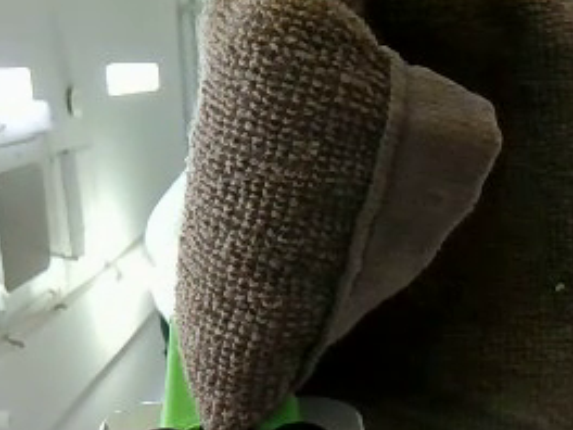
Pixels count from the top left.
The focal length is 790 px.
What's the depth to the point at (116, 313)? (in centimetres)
About 438.1 centimetres.
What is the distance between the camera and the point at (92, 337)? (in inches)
The point at (92, 337) sits about 159.5 inches away.
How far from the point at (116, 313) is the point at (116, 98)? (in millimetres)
The distance is about 1250 millimetres.
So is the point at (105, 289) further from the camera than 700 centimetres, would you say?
nope
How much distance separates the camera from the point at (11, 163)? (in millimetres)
I'd say 3266 millimetres.
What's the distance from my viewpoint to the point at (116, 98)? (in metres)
Looks like 4.527 metres.
